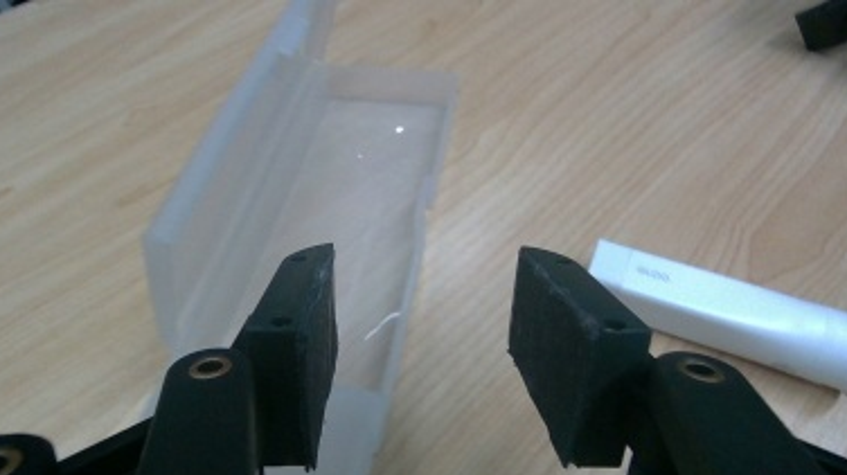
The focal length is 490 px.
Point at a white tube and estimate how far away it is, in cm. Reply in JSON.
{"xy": [744, 320], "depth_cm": 15.7}
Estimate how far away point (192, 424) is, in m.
0.060
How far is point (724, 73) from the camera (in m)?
0.258
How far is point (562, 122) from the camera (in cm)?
24.4
